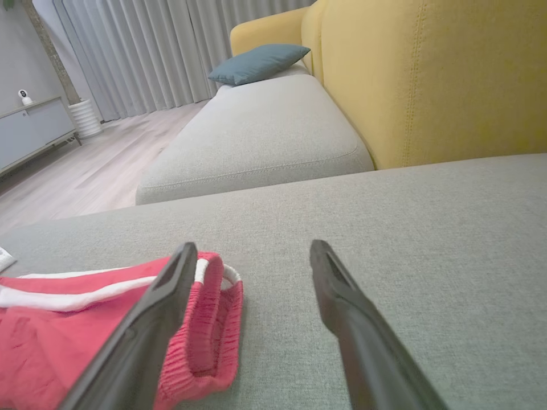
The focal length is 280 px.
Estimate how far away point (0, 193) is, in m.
2.11
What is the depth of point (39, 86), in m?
2.82
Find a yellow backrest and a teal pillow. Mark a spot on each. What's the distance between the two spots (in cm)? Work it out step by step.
Yellow backrest: at (455, 77), depth ~ 41.1 cm
Teal pillow: at (250, 67), depth ~ 149.2 cm
Offset across the image ~ 70.3 cm
Depth offset = 149.2 - 41.1 = 108.1 cm
Distance = sqrt(offset across the image**2 + depth offset**2) = sqrt(70.3**2 + 108.1**2) = 128.9 cm
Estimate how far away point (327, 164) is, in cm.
57.4
